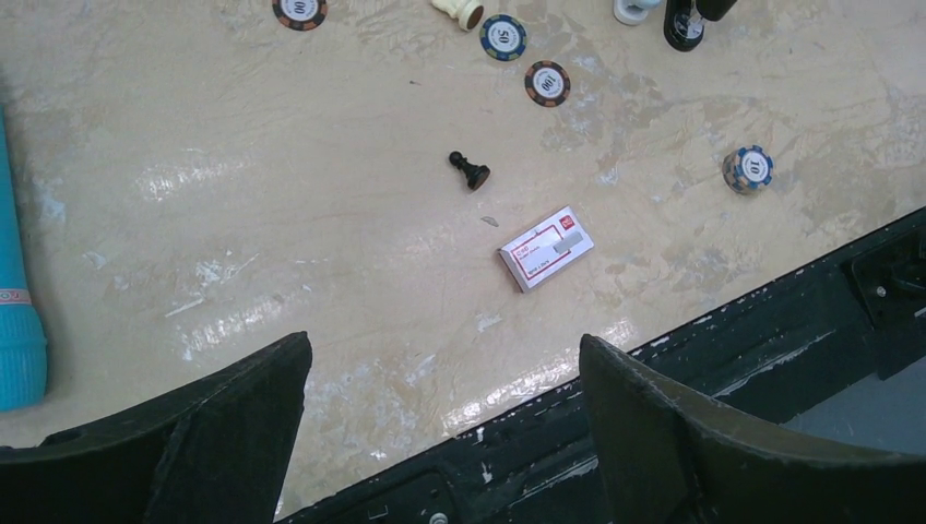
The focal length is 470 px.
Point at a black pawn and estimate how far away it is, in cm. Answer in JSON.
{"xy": [477, 171], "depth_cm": 35.3}
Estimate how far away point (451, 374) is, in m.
0.353
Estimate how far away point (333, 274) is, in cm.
34.2
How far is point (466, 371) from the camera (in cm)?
35.6
